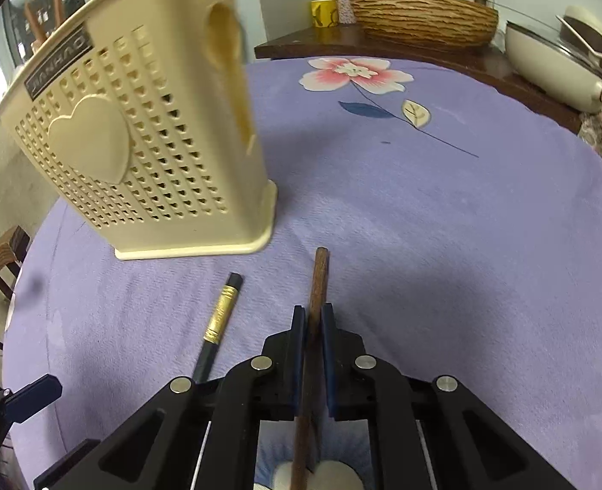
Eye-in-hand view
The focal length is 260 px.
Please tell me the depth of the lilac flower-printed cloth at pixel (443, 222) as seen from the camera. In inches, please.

5.8

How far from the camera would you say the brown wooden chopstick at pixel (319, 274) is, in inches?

5.5

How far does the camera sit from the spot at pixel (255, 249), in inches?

6.1

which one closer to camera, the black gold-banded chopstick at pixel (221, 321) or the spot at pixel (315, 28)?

black gold-banded chopstick at pixel (221, 321)

